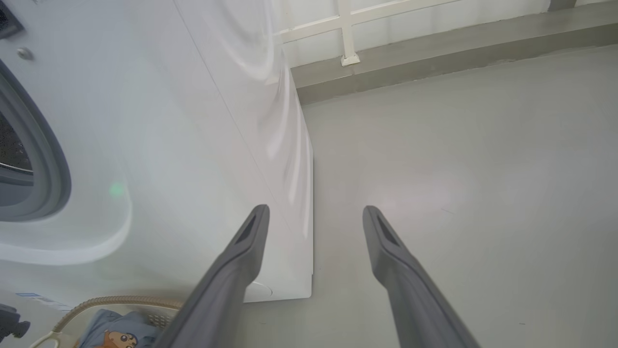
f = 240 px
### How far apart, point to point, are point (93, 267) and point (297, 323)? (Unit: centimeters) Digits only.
33.1

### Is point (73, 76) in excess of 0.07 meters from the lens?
yes

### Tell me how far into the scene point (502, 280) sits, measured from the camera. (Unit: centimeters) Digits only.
38.8

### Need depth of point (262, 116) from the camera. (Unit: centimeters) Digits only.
30.4

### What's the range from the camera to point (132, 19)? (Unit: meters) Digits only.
0.125

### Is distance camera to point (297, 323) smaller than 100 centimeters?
yes

